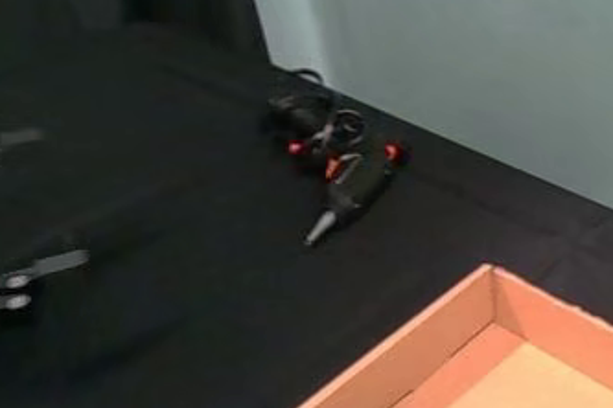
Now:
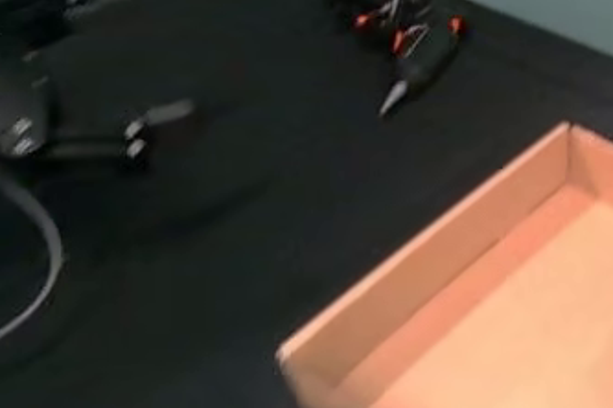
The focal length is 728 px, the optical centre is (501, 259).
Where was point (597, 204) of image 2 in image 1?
[524, 346]
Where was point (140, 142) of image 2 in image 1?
[24, 297]
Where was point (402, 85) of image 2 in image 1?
[330, 215]
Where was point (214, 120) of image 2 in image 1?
[134, 249]
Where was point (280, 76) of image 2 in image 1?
[209, 202]
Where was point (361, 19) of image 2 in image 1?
[294, 146]
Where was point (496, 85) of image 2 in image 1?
[428, 214]
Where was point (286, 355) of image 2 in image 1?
out of view
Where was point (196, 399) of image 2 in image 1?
out of view
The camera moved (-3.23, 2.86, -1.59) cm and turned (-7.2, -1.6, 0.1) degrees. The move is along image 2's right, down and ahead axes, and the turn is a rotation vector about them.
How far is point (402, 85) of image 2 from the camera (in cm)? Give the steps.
Match in image 1: (330, 215)
Lens distortion: small
Corrected for the turn = (330, 215) rotated by (7.2, 1.6, -0.1) degrees = (349, 123)
Disparity in x = 349 - 402 = -53 px
Pixels from centre = 349 - 501 = -152 px
Depth = (focal length · move right - pixels from centre · move ahead) / disparity = (728 · (-3.23) - (-152) · (-1.59)) / (-53) = (-2351.44 - 241.68) / (-53) = -2593.12 / (-53) = 48.9 cm
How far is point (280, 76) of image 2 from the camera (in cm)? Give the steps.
Match in image 1: (209, 202)
Lens distortion: small
Corrected for the turn = (209, 202) rotated by (7.2, 1.6, -0.1) degrees = (227, 110)
Disparity in x = 227 - 280 = -53 px
Pixels from centre = 227 - 501 = -274 px
Depth = (focal length · move right - pixels from centre · move ahead) / disparity = (728 · (-3.23) - (-274) · (-1.59)) / (-53) = (-2351.44 - 435.66) / (-53) = -2787.1 / (-53) = 52.6 cm
